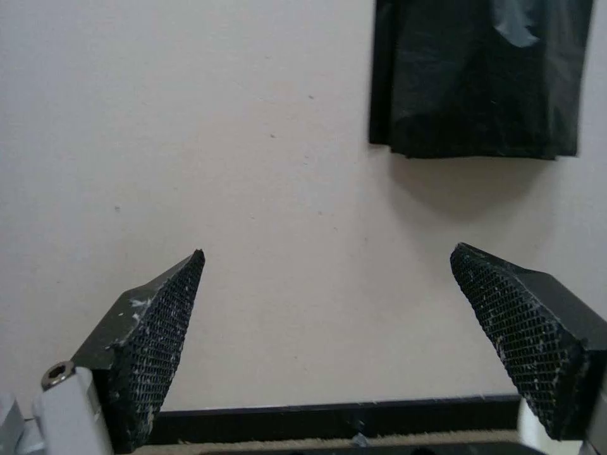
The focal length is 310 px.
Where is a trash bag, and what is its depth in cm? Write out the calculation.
Pixel: (477, 76)
Opposite edges: (373, 77), (581, 79)
Size in the image = √((581 - 373)² + (79 - 77)²) = 208 px
Real size ≈ 28.6 cm
Depth = focal length · real size / size in the image = 310 · 28.6 / 208 = 42.6 cm
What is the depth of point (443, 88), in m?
0.406
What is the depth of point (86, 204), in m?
0.498
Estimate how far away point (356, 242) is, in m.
0.518
